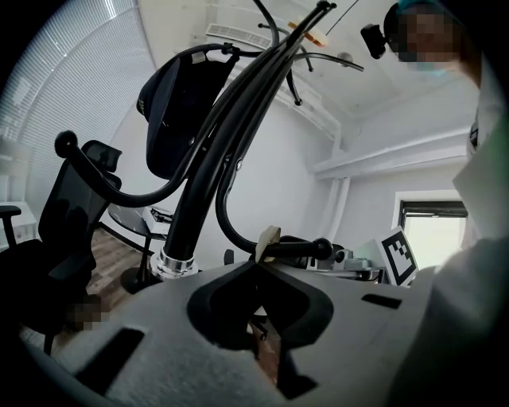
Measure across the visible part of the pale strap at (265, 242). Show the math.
Real span ≈ 3.5 cm
Opposite edges: (255, 254), (279, 227)
Span in the image = √((279 - 255)² + (254 - 227)²) = 36 px
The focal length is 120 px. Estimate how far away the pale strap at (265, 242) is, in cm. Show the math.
Depth = focal length × real span / span in the image = 120 × 3.5 / 36 = 11.7 cm
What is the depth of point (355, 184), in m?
1.382
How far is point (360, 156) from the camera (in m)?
0.973
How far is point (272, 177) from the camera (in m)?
1.636
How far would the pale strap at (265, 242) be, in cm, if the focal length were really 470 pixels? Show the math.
Depth = focal length × real span / span in the image = 470 × 3.5 / 36 = 45.7 cm
